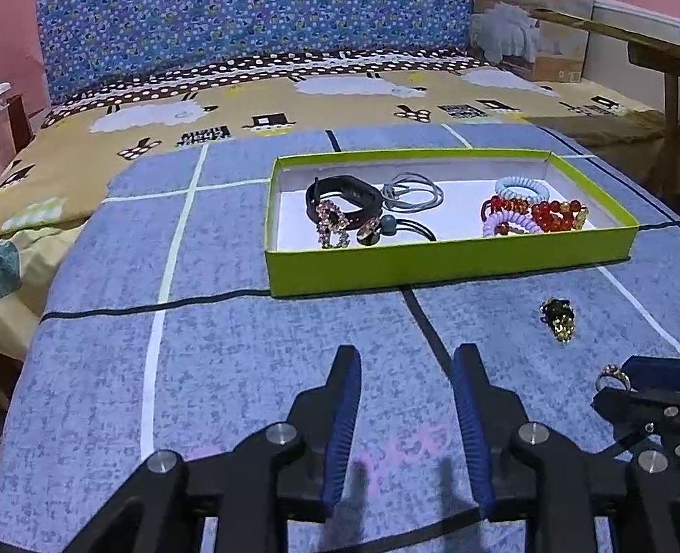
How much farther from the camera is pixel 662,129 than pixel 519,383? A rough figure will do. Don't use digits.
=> five hundred forty-two millimetres
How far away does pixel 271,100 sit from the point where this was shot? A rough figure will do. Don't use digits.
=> eight hundred ninety-one millimetres
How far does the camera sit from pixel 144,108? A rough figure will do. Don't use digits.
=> nine hundred five millimetres
